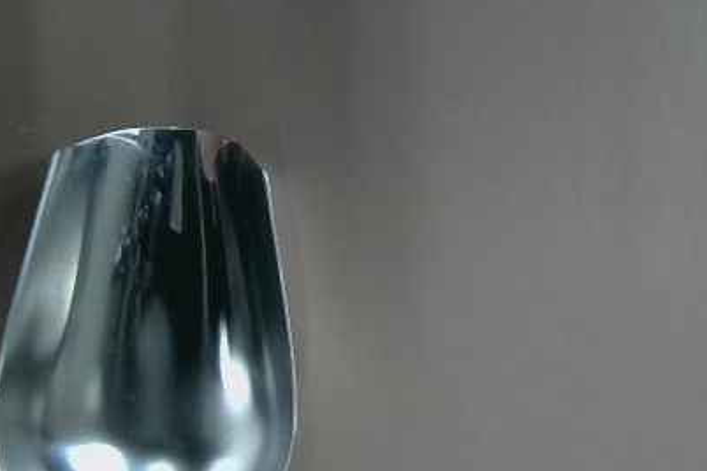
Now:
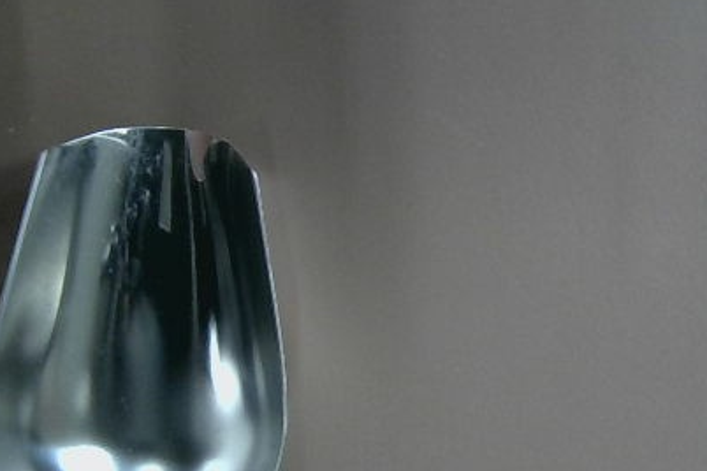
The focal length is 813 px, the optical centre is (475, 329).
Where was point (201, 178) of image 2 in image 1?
[212, 178]
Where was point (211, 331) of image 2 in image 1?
[222, 330]
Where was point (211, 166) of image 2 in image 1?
[222, 166]
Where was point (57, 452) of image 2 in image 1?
[68, 450]
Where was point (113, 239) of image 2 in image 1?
[124, 241]
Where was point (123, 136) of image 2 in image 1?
[135, 136]
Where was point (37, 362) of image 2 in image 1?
[49, 361]
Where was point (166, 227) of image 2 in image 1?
[176, 228]
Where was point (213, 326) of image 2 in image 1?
[223, 325]
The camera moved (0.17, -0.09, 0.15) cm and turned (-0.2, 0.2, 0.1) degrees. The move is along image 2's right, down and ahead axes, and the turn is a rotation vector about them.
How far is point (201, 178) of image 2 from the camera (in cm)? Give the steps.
In image 1: (212, 178)
Lens distortion: small
With the camera's turn undone = (212, 178) rotated by (0.2, -0.2, -0.1) degrees = (208, 175)
Parallax in x = 208 - 201 = 7 px, too small to triangulate
Depth by eye ≈ 27.5 cm
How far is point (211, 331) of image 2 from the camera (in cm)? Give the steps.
In image 1: (222, 330)
Lens distortion: small
With the camera's turn undone = (222, 330) rotated by (0.2, -0.2, -0.1) degrees = (219, 328)
Parallax in x = 219 - 211 = 8 px, too small to triangulate
Depth by eye ≈ 27.5 cm
